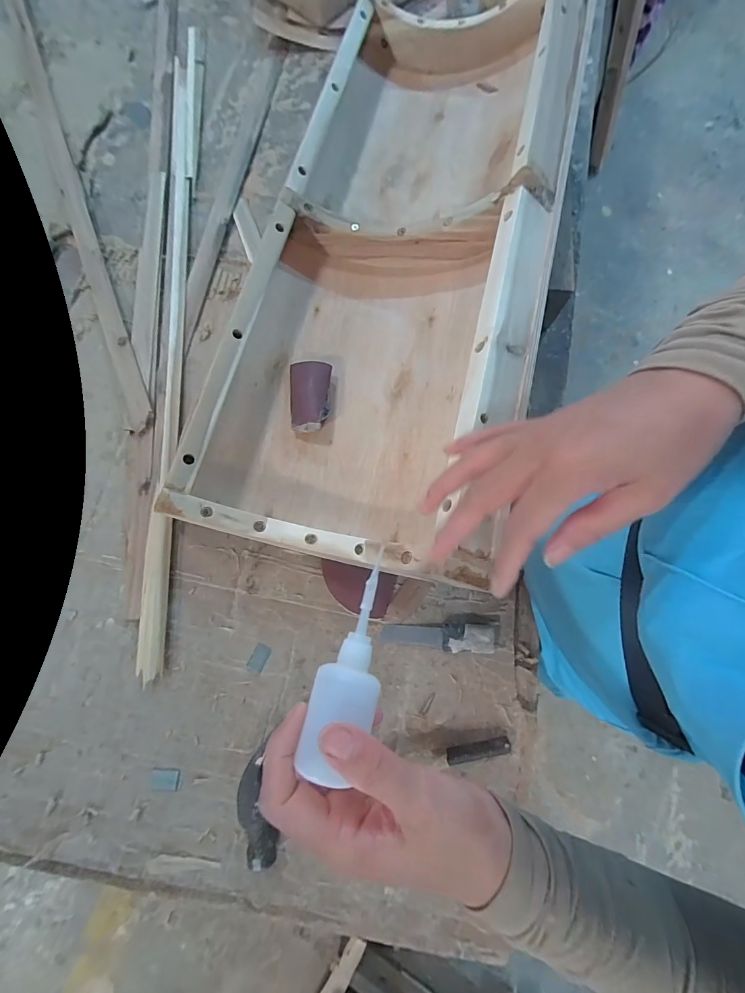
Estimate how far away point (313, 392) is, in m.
0.398
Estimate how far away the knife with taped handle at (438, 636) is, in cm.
38.1
